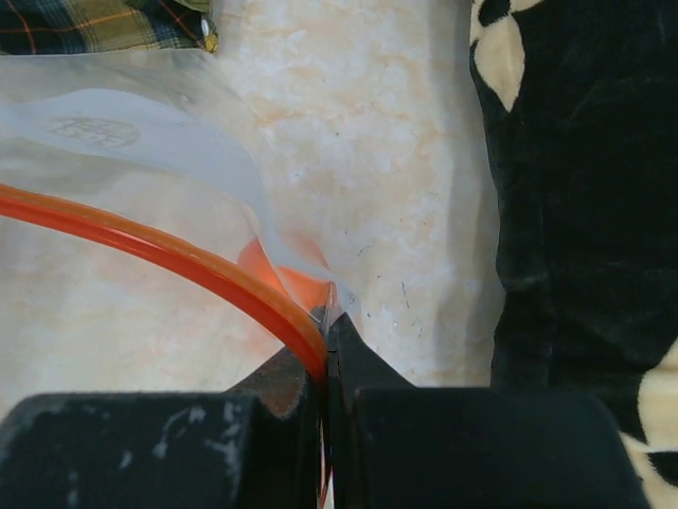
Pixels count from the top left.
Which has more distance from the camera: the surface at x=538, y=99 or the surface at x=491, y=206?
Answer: The surface at x=491, y=206.
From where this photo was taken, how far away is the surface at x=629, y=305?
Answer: 25.7 cm.
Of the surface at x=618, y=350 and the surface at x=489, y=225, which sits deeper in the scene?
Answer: The surface at x=489, y=225.
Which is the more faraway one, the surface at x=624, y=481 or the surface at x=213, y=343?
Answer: The surface at x=213, y=343.
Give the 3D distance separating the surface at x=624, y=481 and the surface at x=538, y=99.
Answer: 33.3 cm.
